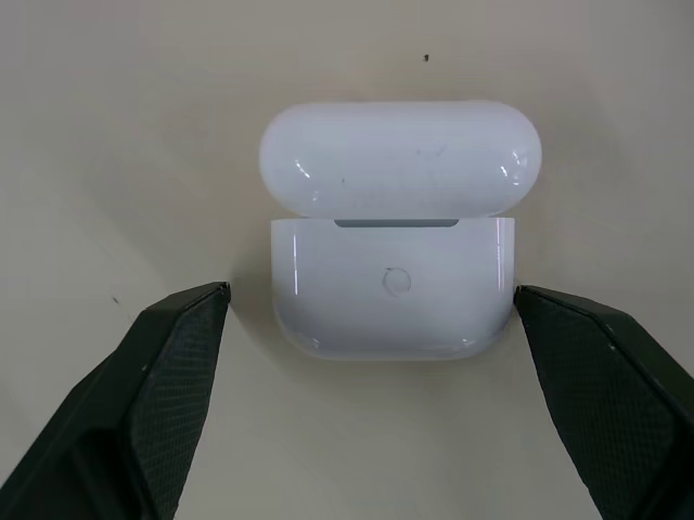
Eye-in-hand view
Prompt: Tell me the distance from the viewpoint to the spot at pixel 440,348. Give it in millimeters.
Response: 90 millimeters

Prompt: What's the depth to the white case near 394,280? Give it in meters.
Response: 0.09 meters

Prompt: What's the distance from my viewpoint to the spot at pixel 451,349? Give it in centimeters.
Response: 9 centimeters

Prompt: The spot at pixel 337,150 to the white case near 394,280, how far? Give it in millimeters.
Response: 29 millimeters

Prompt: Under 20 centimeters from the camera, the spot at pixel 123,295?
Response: yes

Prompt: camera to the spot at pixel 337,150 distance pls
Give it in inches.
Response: 3 inches

